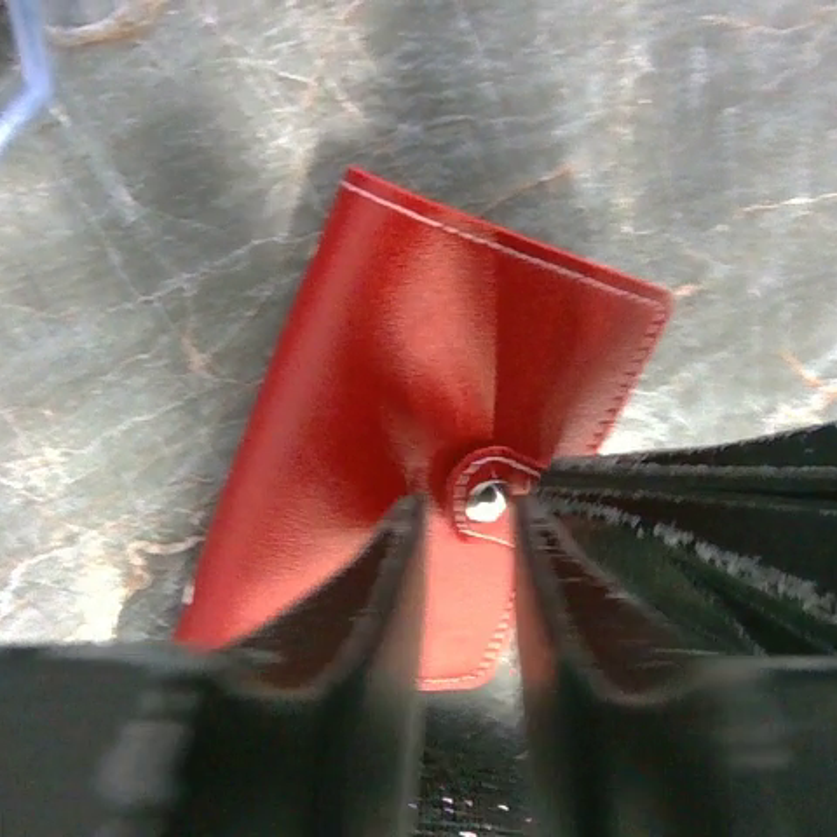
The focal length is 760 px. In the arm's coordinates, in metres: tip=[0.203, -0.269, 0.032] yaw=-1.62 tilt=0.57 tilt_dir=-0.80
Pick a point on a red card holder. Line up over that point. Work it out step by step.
Red card holder: at (464, 344)
Going straight down, the gripper lands at: (453, 493)
Error right in the image ≈ 0.005 m
Error up in the image ≈ 0.030 m
Image right, in the arm's axes = (cos(yaw), sin(yaw)) = (cos(-1.62), sin(-1.62)) = (-0.049, -0.999)
Image up, in the arm's axes = (-sin(yaw), cos(yaw)) = (0.999, -0.049)
Move = error right × image right + error up × image up = 0.005 × (-0.049, -0.999) + 0.030 × (0.999, -0.049) = (0.030, -0.006) m
New position = tip + move = (0.203, -0.269) + (0.030, -0.006) = (0.233, -0.275) m
Length of the move = √(0.030² + (-0.006)²) = 0.031 m
Already lined up (within 0.02 m)? 0.031 ≥ 0.02, so no
